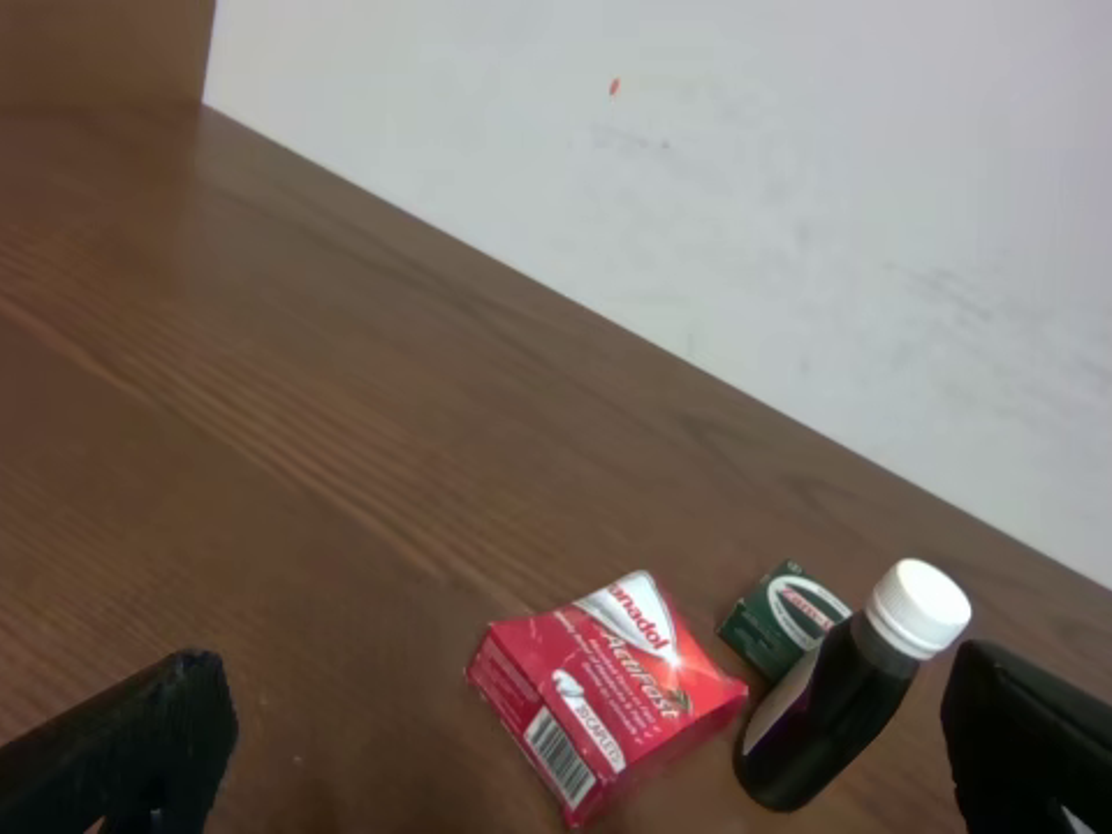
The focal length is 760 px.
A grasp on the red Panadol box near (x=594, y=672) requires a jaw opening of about 0.08 metres.
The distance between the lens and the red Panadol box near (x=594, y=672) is 0.27 metres.
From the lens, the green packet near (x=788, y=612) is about 0.36 metres away.
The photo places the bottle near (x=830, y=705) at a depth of 0.27 metres.
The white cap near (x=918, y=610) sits 0.26 metres from the camera.
